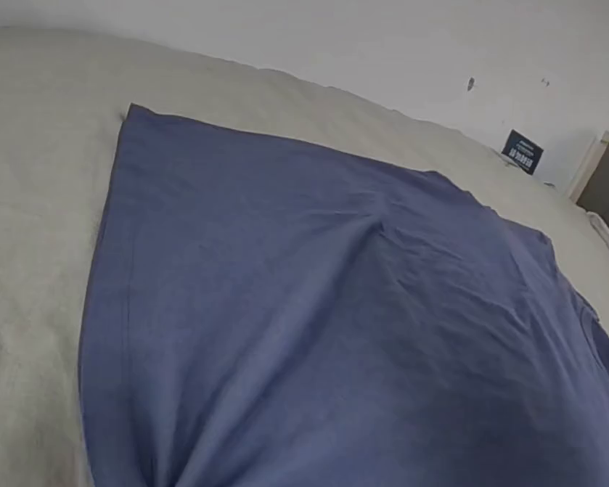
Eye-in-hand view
Does pixel column 382, row 48 lie farther from the camera than pixel column 218, row 8? Reply YES or NO.

YES.

How much further from the lens than pixel column 111, row 50 is pixel column 318, row 79?

60.6 centimetres.

Kindly provide the distance between pixel column 470, row 154 and pixel column 111, row 50.

75.2 centimetres.

what is distance of pixel column 470, row 154 to the camera

92.5 centimetres.

the depth at pixel column 398, row 84?

119.6 centimetres.

Estimate the distance between the camera and pixel column 284, row 46.

107.2 centimetres.

